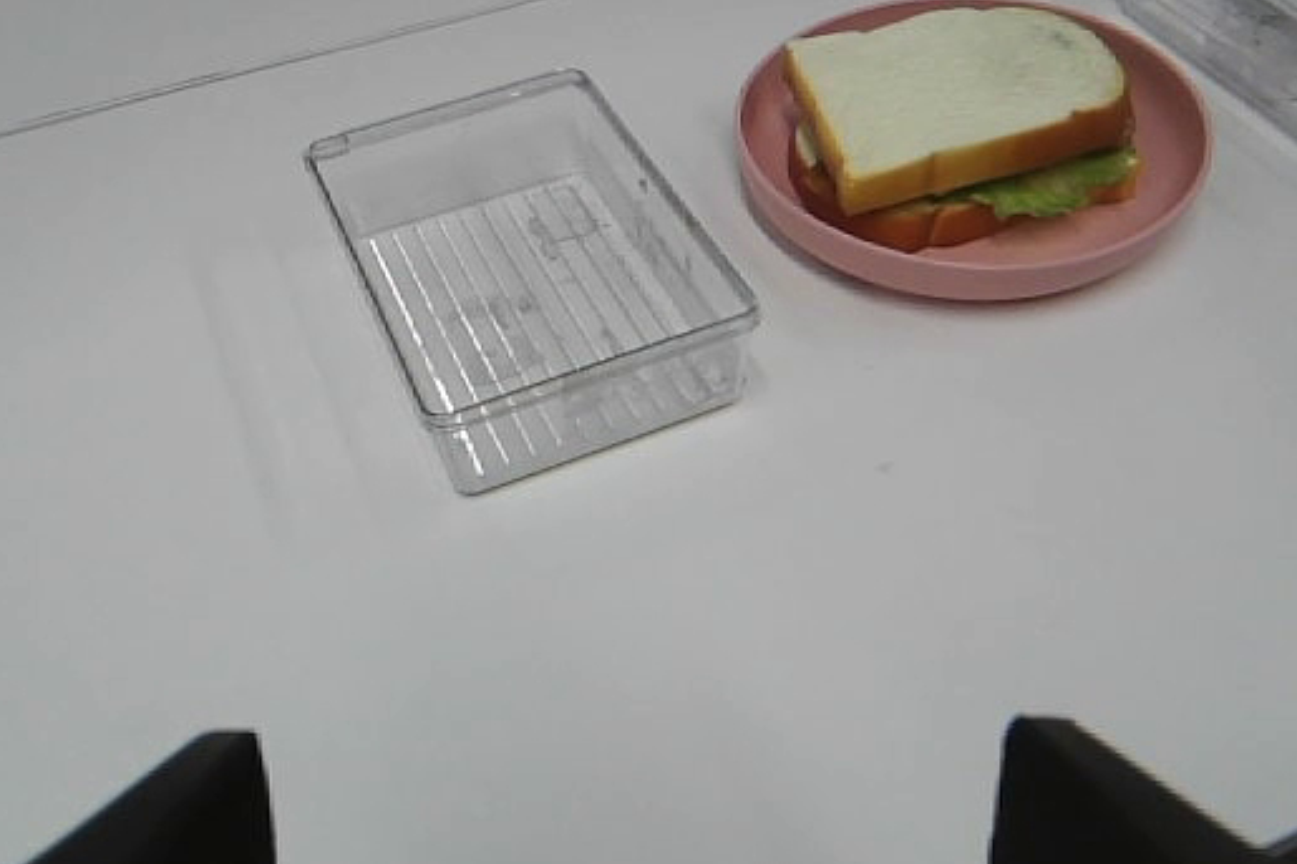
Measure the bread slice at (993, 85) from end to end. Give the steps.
True size ≈ 13.3 cm
Edge pixels: (815, 129), (1113, 56)
Size in the image = sqrt((1113 - 815)^2 + (129 - 56)^2) = 307 px
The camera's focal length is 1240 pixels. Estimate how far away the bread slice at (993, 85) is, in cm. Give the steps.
Distance = focal length * true size / size in the image = 1240 * 13.3 / 307 = 53.7 cm
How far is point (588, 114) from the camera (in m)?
0.565
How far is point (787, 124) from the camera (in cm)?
60.4
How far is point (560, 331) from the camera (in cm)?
52.9
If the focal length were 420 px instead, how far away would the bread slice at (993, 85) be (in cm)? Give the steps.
Distance = focal length * true size / size in the image = 420 * 13.3 / 307 = 18.2 cm
